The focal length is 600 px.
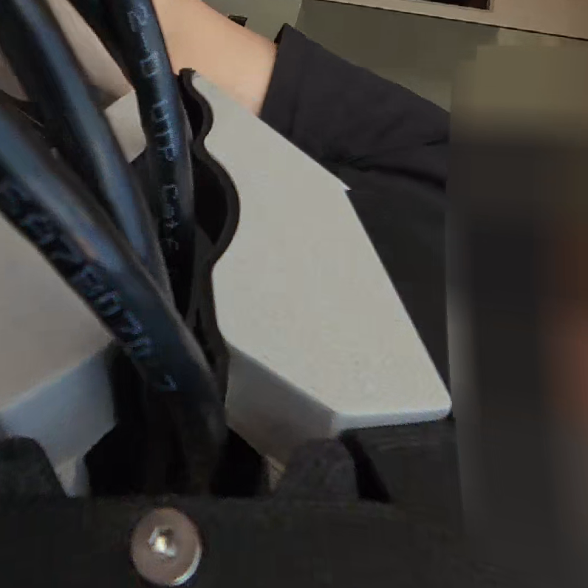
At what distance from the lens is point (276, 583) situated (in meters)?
0.056

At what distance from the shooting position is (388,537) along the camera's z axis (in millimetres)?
60

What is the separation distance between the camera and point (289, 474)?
0.066 m

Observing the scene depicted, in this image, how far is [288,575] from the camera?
0.057 meters
